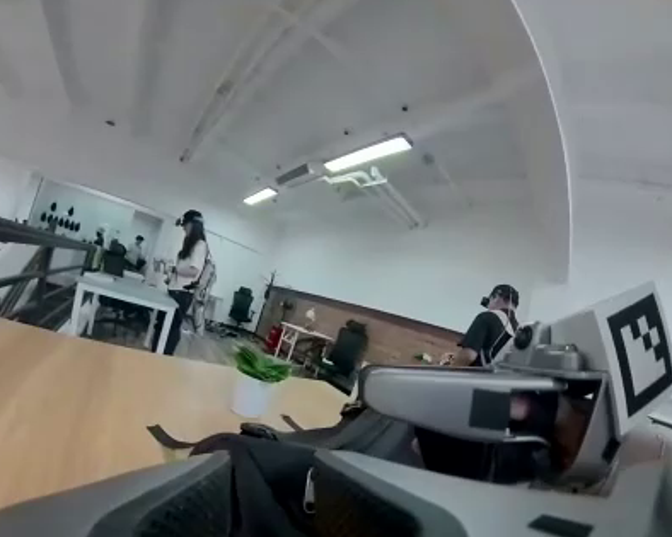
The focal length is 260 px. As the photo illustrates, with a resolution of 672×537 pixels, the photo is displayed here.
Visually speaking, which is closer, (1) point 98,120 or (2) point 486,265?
(2) point 486,265

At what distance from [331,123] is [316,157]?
0.849 metres

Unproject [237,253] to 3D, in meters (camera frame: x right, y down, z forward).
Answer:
(-2.211, -0.412, 5.691)

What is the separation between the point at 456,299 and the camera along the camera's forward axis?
3256mm

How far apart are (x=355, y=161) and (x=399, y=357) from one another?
2500 millimetres

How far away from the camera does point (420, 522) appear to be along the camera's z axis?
0.051m

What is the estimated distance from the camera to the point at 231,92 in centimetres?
290.2

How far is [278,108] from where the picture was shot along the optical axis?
327.5 cm

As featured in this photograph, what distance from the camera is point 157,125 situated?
13.014ft

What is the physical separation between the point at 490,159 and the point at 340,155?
1.696 metres

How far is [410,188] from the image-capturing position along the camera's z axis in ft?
12.887

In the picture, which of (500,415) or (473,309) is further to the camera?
(473,309)

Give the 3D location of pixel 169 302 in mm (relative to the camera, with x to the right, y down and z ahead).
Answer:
(-1338, 233, 1803)

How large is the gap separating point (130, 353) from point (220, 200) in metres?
5.699

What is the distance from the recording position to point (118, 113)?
3611mm

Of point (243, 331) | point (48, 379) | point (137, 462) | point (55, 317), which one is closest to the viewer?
point (137, 462)

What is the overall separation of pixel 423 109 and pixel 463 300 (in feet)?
7.163

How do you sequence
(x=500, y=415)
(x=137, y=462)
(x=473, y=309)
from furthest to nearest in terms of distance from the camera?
(x=473, y=309)
(x=137, y=462)
(x=500, y=415)

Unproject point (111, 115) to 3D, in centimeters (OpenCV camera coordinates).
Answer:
(-400.8, -329.3, 364.0)

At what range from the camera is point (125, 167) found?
14.160ft

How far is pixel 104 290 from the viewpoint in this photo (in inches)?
53.96

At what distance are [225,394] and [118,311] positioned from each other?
3.232m

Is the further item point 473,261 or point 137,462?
point 473,261
